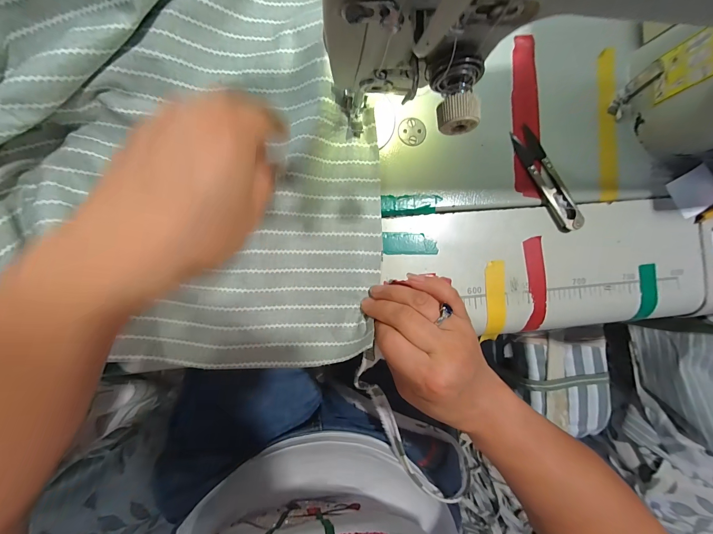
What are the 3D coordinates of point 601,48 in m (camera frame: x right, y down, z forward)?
(0.225, -0.201, 0.276)

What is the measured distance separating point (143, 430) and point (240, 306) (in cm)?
55.7

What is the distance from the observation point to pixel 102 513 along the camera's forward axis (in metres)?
0.547

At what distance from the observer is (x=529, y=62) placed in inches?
10.74

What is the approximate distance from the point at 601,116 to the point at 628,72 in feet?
0.162

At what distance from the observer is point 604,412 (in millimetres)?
610

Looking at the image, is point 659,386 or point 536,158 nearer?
point 536,158

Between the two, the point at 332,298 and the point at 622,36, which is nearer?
the point at 332,298

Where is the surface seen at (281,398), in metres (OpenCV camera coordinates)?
(-0.095, 0.168, 0.382)

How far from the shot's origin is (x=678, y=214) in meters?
0.281

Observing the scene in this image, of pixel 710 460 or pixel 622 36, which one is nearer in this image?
pixel 622 36

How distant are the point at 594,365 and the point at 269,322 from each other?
69.0cm

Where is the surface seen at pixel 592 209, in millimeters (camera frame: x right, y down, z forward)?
(217, -53, 276)

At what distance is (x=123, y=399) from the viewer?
0.315m

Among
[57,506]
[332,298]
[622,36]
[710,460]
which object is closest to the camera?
[332,298]

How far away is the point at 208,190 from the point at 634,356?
0.827 metres

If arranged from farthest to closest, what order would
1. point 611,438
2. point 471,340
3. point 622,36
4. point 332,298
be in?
point 611,438, point 622,36, point 332,298, point 471,340

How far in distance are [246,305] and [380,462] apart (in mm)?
269

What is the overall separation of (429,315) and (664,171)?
10.85 inches

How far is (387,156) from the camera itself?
256 millimetres

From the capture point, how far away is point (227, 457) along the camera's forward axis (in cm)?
36.4

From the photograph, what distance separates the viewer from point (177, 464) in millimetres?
362

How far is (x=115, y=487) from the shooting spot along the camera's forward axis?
0.555 meters
